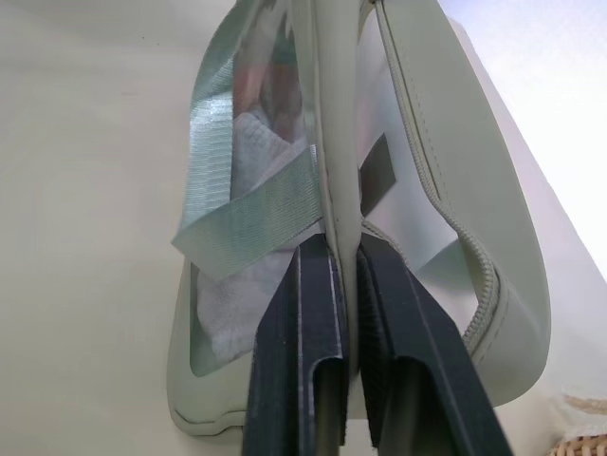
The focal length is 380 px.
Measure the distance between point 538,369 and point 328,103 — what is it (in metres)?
0.08

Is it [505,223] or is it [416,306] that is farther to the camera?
[505,223]

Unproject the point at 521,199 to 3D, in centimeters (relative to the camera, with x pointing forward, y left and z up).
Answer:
(11.5, -6.9, 0.9)

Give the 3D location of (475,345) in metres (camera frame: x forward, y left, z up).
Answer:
(0.084, -0.040, -0.026)

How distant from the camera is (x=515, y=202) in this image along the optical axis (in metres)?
0.11

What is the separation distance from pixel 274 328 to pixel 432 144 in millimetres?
80

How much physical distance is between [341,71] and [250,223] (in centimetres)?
5.0

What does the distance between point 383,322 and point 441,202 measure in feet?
0.18

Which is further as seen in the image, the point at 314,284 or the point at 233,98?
the point at 233,98

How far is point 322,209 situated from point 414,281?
0.03 metres

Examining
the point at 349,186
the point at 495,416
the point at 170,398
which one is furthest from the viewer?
the point at 170,398

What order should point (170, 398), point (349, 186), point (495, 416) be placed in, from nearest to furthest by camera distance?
point (495, 416), point (349, 186), point (170, 398)

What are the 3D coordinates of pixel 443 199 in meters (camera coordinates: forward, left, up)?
(0.106, -0.041, 0.008)

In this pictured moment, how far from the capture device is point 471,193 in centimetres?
11.1

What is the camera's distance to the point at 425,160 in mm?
110

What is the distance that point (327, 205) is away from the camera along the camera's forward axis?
0.08 metres

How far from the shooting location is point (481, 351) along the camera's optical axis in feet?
0.28

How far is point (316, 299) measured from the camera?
0.07 metres

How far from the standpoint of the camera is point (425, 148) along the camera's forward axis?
113 millimetres

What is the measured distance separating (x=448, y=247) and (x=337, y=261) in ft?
0.15

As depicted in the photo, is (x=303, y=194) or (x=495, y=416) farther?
(x=303, y=194)

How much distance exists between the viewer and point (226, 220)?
12.3cm

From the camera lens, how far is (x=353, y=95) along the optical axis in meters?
0.10
